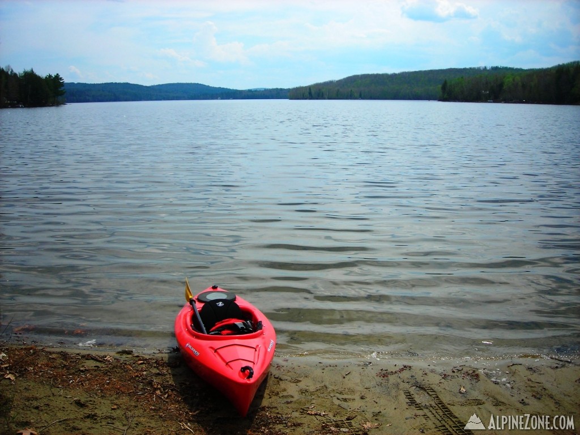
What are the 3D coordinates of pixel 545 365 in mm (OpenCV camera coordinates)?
(3457, 1994, 6277)

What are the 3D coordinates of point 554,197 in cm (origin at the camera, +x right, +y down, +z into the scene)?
(898, -68, 1579)

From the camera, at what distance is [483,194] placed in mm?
16312

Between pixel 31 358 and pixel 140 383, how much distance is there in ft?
5.31

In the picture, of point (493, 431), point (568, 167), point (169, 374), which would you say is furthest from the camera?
point (568, 167)

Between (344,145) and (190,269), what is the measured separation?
2354cm

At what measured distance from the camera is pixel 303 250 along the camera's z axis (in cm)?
1062

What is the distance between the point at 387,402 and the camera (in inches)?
213

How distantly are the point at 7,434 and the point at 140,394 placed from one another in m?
1.38

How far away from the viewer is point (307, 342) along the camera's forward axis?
6.90 m

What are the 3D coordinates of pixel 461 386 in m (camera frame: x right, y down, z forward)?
(2.11, 2.07, 5.70)

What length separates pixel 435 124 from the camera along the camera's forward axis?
52.3m

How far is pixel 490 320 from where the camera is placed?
300 inches

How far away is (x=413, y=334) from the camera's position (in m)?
7.16

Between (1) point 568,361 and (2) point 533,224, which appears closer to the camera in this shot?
(1) point 568,361

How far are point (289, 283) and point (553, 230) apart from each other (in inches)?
304

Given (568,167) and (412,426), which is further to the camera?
(568,167)

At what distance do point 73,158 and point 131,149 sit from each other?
13.7 ft

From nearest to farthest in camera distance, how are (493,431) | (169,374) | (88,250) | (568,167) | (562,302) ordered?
(493,431) → (169,374) → (562,302) → (88,250) → (568,167)

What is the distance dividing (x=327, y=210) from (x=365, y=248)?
3.42m

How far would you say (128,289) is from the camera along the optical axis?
8750 mm

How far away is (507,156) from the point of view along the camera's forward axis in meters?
25.8
